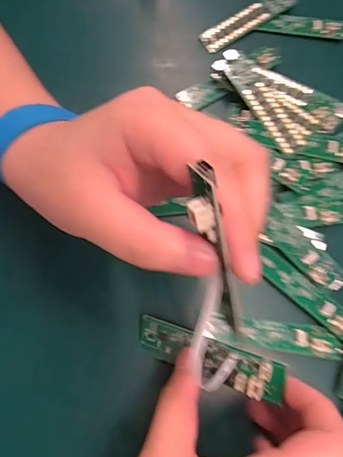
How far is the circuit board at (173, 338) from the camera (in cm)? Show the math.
Edge pixels: (139, 333), (283, 387)
True size ≈ 8.2 cm
Size in the image = √((283 − 139)² + (387 − 333)²) = 154 px
Focal length ≈ 390 px
Depth = focal length × true size / size in the image = 390 × 8.2 / 154 = 20.8 cm
